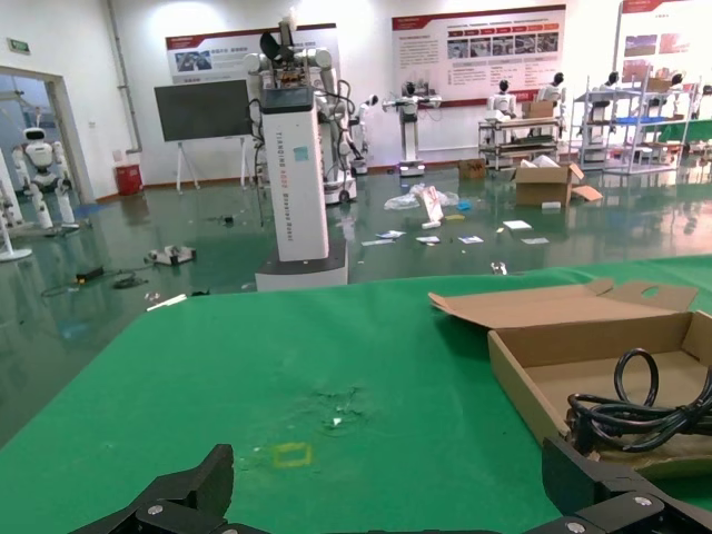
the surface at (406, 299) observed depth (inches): 28.5
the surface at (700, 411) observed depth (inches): 13.8
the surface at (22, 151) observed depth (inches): 171.8
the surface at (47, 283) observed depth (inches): 128.7
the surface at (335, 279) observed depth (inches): 89.3
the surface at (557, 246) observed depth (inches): 126.1
